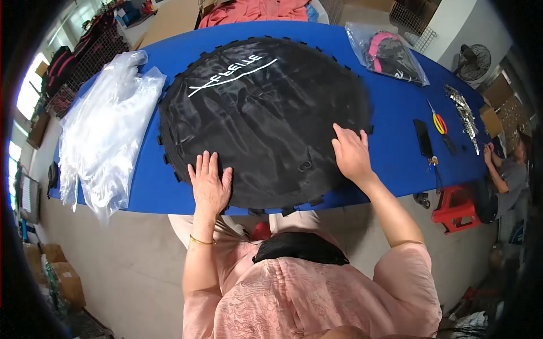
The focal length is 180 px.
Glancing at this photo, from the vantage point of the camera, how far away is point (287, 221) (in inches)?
23.12

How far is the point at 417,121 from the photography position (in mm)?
526

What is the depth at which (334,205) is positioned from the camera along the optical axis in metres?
0.424

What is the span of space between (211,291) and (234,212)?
21.2cm

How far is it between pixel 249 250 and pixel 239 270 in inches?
3.34

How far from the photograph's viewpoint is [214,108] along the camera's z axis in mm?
526

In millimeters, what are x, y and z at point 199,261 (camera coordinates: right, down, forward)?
(-178, 209, 323)

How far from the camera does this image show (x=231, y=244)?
513 millimetres

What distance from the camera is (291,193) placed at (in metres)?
0.442

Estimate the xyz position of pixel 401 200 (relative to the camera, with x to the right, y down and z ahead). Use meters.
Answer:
(1.021, 0.267, 1.161)

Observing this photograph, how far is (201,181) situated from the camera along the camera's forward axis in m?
0.402

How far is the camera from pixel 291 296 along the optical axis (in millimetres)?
221

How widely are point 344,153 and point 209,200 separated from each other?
342 millimetres

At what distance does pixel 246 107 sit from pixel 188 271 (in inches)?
19.44

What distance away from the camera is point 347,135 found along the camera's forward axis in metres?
0.443

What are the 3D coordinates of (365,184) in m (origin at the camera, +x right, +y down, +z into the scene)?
(0.209, 0.038, 0.380)
